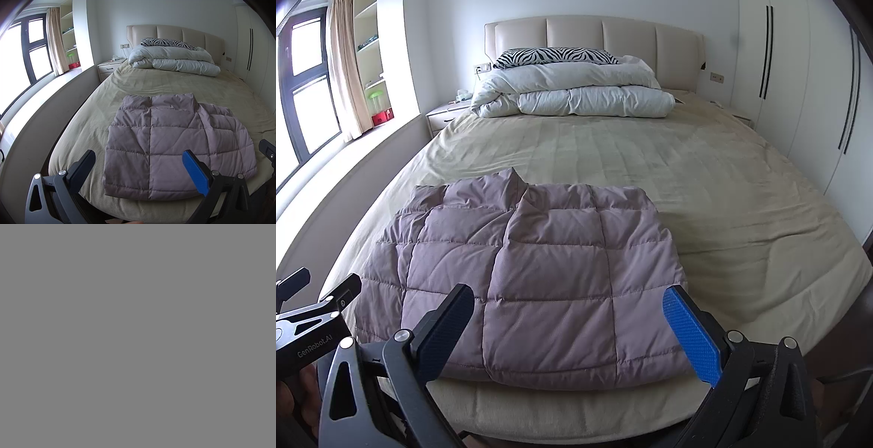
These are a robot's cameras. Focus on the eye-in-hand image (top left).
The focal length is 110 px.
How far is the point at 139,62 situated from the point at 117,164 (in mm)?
981

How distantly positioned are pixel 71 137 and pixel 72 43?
218.3cm

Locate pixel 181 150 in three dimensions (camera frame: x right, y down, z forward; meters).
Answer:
(0.095, 0.068, 0.212)

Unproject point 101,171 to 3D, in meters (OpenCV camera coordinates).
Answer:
(-0.095, 0.134, 0.235)

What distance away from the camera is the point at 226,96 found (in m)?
0.526

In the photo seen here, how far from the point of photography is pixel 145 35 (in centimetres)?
135.2

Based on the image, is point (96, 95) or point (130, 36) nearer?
point (96, 95)

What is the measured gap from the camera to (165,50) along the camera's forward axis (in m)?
0.832

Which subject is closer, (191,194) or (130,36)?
(191,194)

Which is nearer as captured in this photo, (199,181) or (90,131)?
(199,181)

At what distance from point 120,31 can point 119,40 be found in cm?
18.5

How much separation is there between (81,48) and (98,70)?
0.584 metres

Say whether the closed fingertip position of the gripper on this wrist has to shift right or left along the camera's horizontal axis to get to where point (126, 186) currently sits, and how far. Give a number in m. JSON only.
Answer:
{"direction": "left", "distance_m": 0.023}

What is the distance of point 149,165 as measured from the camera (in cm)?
20.0

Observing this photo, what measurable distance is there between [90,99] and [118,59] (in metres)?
1.657

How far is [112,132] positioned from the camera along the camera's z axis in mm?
251

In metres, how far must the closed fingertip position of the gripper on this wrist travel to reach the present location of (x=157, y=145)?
0.106

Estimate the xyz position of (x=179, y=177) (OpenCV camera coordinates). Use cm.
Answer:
(8.6, 12.4, 18.4)

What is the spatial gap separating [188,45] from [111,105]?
1.013 m

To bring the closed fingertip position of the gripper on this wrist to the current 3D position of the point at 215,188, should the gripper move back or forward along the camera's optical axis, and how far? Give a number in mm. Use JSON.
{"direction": "back", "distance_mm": 86}

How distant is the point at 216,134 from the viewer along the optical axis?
0.681ft

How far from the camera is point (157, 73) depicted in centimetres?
82.5

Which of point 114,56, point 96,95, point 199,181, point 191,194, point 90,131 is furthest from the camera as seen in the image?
point 114,56

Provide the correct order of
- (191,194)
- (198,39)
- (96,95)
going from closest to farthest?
(191,194) < (96,95) < (198,39)

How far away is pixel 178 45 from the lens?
80.6 cm

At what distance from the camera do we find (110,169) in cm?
19.2

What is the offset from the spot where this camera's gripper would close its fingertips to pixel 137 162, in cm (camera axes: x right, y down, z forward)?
(-0.1, 5.4, 7.4)
